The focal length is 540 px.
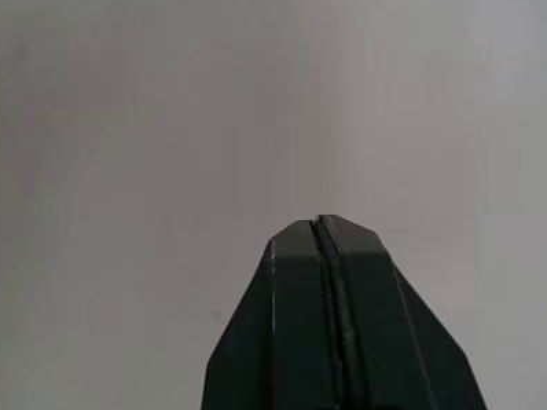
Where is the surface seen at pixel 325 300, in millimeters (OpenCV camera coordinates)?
(6, 12, 67)

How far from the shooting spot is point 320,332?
0.063 m

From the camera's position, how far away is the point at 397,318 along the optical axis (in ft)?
0.212

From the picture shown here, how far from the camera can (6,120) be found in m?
0.141

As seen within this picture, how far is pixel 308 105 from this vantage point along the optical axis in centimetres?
14.6

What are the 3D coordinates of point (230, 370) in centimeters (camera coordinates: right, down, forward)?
(-0.5, 1.9, 6.2)

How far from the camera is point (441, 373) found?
0.203ft

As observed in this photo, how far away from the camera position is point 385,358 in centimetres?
6.0

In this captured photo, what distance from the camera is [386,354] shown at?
0.061 m

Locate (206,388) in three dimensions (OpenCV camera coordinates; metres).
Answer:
(-0.007, 0.020, 0.061)

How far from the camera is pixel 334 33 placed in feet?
0.496

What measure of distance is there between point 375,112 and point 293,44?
3.0 centimetres

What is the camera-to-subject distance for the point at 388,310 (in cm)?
6.5

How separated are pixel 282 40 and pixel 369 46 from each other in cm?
2.4
